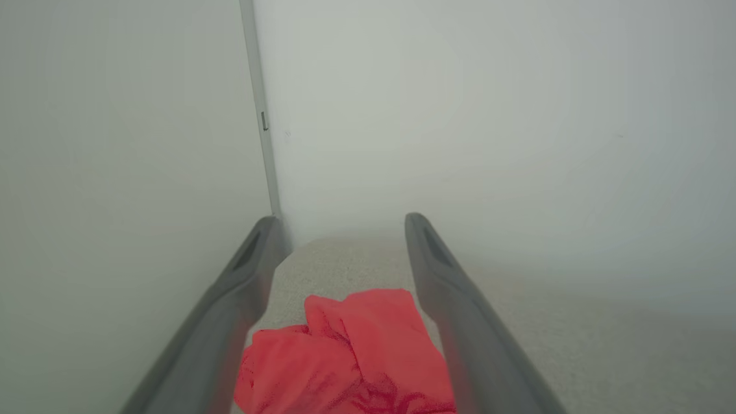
Input: Please report the distance between the lens and the red cloth at (345, 359). Reply in plain English.
Output: Around 10.3 inches.
Input: Please report the distance between the lens and the thin vertical strip at (261, 106). Reply in plain English.
Output: Around 22.5 inches.
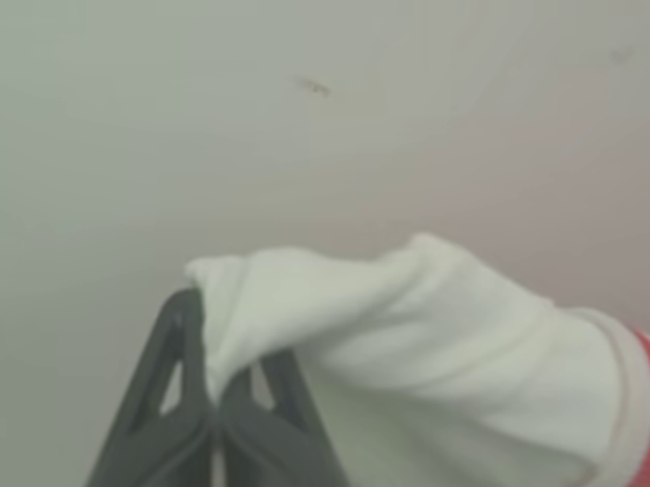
Input: Please report the distance between the lens and the point at (572, 183). Reply in plain English.
Output: Around 8.9 inches.
Input: Please report the distance between the lens and the point at (71, 299). Reply in plain English.
Output: Around 9.1 inches.
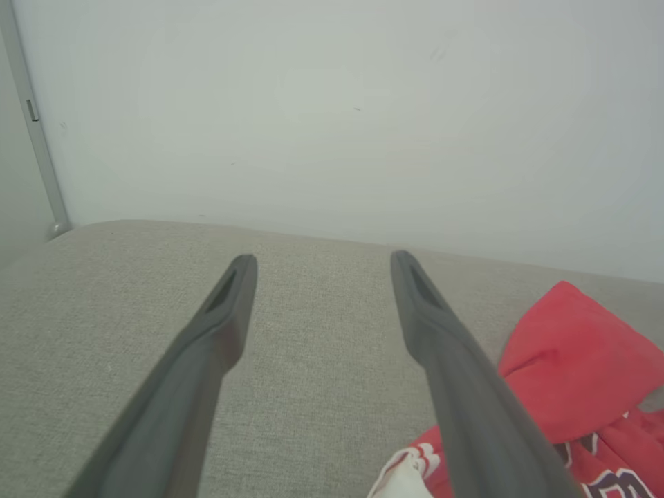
Input: Please report the distance between the lens and the garment at (584, 360). Reply in plain English.
Output: Around 9.7 inches.
Input: Please report the distance between the lens and the point at (303, 339). Reply in plain English.
Output: Around 11.6 inches.
